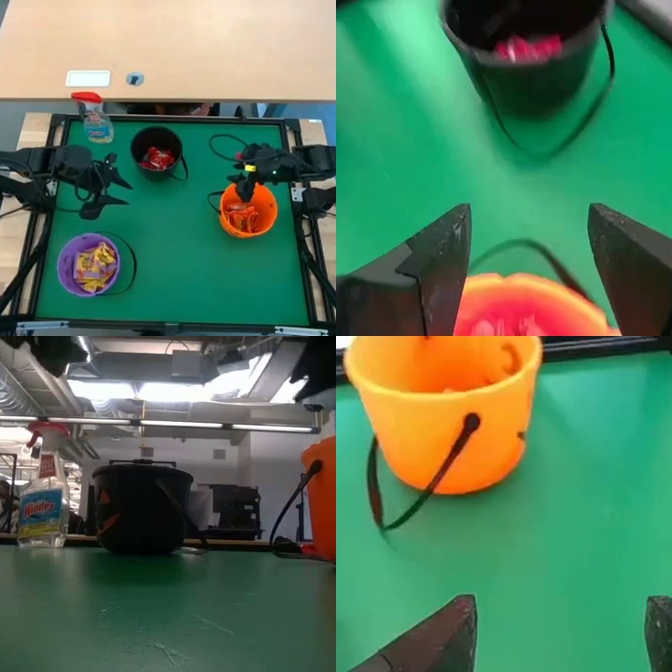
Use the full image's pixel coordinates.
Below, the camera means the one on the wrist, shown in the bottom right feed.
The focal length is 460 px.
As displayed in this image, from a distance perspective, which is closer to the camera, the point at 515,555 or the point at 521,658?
the point at 521,658

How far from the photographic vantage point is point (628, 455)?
524 millimetres

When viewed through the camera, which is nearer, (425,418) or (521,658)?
(521,658)

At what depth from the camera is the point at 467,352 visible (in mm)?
515

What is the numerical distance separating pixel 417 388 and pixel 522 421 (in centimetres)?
14.8

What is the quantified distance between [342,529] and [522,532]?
17.9cm

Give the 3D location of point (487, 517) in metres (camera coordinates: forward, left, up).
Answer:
(0.460, 0.016, -0.014)

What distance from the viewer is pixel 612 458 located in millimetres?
520

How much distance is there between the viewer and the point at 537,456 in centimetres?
52.5

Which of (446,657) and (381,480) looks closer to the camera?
(446,657)

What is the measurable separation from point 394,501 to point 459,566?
0.112 m

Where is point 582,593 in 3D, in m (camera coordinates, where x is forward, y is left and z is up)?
(0.395, -0.068, -0.079)

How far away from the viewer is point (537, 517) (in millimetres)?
459

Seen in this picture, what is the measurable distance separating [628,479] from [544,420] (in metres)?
0.139

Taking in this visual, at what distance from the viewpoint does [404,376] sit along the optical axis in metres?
0.502

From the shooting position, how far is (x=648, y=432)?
553mm

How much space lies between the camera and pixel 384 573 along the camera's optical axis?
1.357ft
